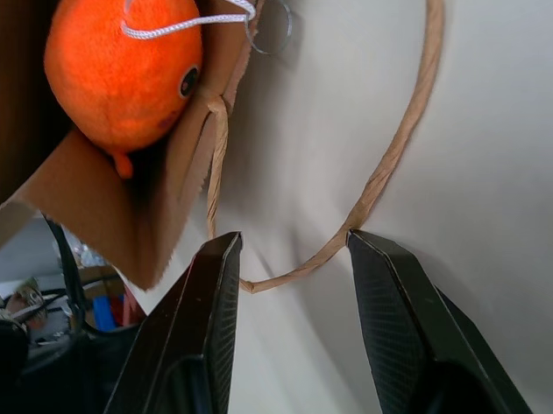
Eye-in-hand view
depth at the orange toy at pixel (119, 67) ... 0.108 m
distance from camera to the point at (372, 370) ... 0.081 m
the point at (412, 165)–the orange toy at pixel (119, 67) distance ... 0.093 m
